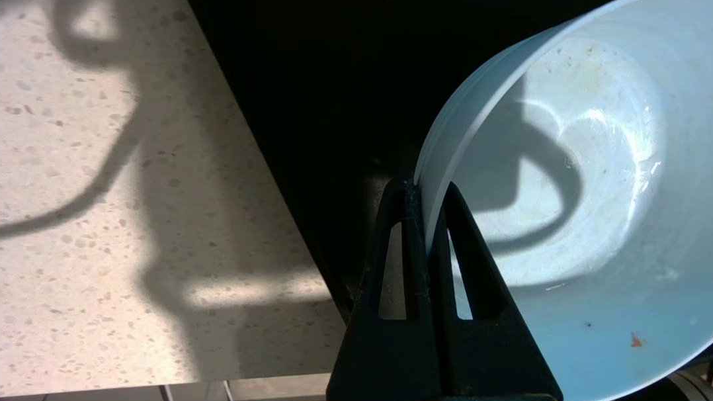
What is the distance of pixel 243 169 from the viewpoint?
0.596 ft

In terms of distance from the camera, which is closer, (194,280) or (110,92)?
(110,92)

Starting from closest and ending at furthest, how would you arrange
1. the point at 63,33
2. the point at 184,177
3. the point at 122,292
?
the point at 63,33 → the point at 184,177 → the point at 122,292

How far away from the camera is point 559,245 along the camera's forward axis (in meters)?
0.178

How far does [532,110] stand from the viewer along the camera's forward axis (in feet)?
0.540

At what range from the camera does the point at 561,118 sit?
166 millimetres

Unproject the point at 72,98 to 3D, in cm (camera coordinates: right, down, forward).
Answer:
(-10.2, -3.7, 16.1)

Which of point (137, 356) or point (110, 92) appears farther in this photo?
point (137, 356)

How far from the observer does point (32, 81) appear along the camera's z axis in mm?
157

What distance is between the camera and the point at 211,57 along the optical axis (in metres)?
0.158

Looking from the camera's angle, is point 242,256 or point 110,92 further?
point 242,256

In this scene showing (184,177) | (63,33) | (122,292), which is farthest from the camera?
(122,292)

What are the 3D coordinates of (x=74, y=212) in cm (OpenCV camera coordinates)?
(-11.6, 0.5, 18.3)

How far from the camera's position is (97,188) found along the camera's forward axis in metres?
0.179

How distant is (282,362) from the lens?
9.57 inches

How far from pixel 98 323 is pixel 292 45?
0.545ft

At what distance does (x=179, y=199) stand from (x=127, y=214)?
2.2cm

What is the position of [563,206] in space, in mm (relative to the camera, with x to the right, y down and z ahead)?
(88, 3, 176)

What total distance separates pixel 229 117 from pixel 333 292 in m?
0.094

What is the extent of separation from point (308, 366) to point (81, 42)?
190 mm

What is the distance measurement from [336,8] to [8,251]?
17.0 cm

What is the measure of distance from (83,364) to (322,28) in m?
0.208

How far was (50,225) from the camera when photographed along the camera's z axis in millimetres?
185
